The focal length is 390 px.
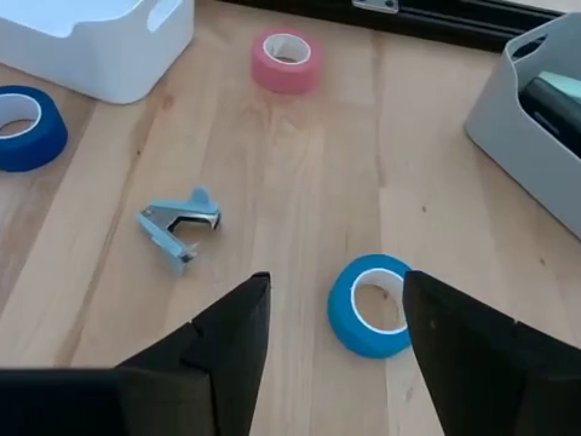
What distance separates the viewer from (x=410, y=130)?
35.7cm

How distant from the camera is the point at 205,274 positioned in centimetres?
26.1

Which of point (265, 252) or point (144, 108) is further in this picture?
point (144, 108)

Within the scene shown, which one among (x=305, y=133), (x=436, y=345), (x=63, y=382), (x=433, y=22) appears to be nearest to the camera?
(x=63, y=382)

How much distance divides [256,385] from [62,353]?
191 mm

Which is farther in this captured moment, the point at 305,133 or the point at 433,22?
the point at 433,22

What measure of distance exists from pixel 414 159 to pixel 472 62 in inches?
6.76

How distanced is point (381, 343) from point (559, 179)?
0.205m

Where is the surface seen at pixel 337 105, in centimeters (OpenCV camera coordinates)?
(4.3, -10.2, 35.9)

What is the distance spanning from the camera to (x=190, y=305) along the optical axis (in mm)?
249

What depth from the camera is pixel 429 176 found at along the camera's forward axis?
1.089 feet

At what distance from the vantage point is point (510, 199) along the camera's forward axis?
1.086ft

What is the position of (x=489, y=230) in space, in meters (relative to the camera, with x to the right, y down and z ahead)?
(0.161, 0.010, 0.312)

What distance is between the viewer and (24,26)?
0.279 meters

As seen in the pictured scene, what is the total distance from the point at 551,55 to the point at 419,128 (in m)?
0.144

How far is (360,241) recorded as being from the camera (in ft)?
0.951

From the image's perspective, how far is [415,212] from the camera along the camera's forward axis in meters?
0.311

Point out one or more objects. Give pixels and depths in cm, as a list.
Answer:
- blue tape roll [373,302]: 26.7 cm
